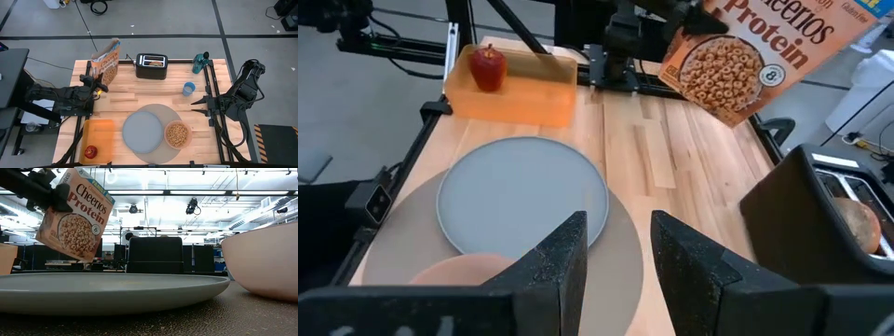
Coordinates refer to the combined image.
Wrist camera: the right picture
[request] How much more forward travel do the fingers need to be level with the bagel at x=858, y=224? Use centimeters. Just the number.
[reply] 22.7
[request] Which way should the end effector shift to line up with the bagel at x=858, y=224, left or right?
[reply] right
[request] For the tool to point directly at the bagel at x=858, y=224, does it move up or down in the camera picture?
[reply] down
